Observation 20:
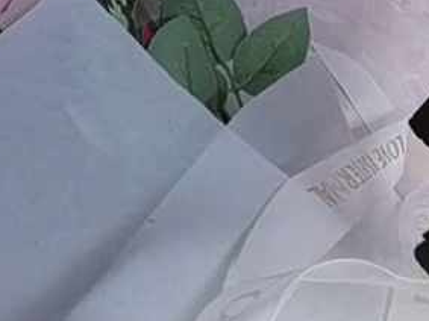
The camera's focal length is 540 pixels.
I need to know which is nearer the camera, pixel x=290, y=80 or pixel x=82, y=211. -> Pixel x=82, y=211
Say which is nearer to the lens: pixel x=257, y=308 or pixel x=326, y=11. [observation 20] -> Pixel x=257, y=308
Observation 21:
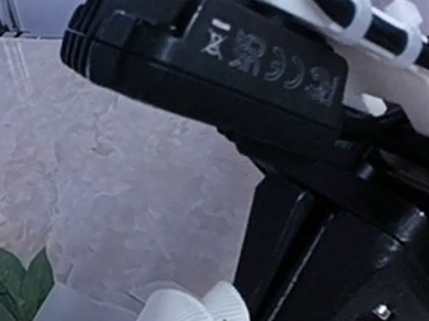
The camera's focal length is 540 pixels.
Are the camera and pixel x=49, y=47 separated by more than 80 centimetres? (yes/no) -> No
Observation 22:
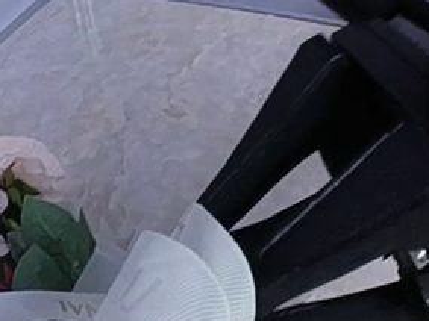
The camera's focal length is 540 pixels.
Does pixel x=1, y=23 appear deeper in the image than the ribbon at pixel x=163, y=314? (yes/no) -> Yes
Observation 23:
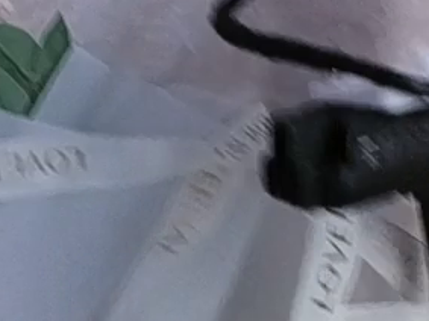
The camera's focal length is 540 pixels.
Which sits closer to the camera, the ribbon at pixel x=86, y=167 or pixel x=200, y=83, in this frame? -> The ribbon at pixel x=86, y=167
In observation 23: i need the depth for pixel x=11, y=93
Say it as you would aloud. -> Twenty-seven centimetres
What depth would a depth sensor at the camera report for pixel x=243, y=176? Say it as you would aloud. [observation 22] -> Fourteen centimetres
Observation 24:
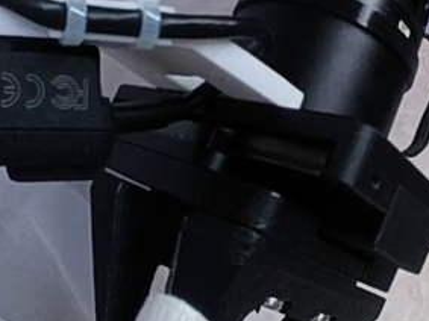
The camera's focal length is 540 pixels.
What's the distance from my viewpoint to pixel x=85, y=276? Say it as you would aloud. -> Twenty-one centimetres
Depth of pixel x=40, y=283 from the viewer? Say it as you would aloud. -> Twenty centimetres
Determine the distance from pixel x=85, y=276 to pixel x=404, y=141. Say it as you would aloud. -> Twenty-seven centimetres
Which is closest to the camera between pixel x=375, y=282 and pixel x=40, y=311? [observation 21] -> Pixel x=375, y=282
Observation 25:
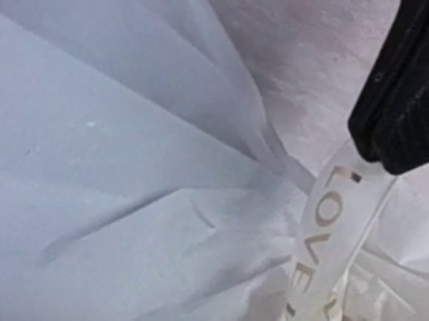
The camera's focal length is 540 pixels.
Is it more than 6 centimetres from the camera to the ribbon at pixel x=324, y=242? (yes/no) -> Yes
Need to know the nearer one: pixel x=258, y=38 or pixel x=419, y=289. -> Pixel x=419, y=289
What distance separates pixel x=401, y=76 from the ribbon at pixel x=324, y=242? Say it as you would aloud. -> Four centimetres
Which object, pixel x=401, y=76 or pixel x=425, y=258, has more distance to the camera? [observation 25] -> Pixel x=425, y=258
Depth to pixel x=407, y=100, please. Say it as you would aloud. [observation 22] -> Eleven centimetres
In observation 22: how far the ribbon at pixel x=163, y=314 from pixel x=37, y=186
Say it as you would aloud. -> Twenty-seven centimetres
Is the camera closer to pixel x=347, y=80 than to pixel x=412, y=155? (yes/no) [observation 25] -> No
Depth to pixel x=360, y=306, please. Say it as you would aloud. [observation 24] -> Fourteen centimetres
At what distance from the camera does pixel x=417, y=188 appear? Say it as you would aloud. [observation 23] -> Fourteen centimetres
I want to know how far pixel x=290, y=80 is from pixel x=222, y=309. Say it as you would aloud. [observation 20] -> Nine centimetres
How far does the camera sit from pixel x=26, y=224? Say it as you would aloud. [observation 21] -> Forty-one centimetres
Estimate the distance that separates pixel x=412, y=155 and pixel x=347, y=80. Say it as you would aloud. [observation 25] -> Twenty-three centimetres
